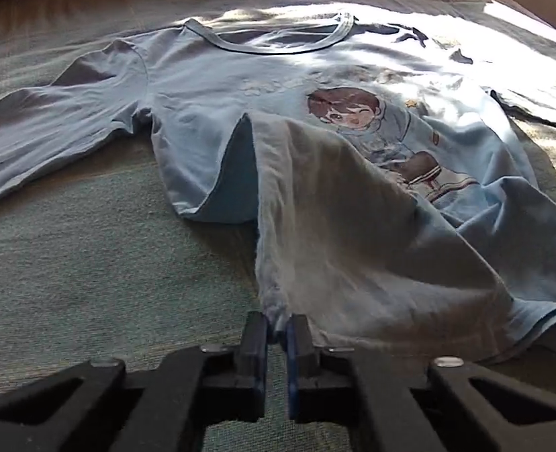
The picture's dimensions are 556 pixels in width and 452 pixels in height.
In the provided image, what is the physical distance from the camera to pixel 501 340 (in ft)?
0.81

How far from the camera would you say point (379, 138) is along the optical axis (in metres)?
0.40

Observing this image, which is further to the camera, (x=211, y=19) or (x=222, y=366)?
(x=211, y=19)

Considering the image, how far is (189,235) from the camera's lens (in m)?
0.30

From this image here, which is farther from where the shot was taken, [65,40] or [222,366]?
[65,40]

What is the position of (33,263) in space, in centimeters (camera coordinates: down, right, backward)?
(2.3, -14.5, -27.3)

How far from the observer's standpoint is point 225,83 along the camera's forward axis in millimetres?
442

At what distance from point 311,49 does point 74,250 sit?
0.35 m

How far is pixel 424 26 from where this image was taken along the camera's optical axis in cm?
62.9

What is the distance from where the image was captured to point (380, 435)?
0.227 ft

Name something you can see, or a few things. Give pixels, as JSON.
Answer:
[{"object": "light blue long-sleeved shirt", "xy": [338, 129]}]

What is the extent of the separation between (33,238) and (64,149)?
86 mm

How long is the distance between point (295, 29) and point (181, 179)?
0.31 m

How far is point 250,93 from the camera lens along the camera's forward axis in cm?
43.1

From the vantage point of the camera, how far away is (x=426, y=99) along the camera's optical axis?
0.45 meters

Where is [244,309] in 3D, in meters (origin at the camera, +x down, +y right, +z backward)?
(0.045, -0.018, -0.271)

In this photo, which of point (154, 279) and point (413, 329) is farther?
point (154, 279)

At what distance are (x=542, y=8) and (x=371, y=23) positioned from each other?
5.373ft
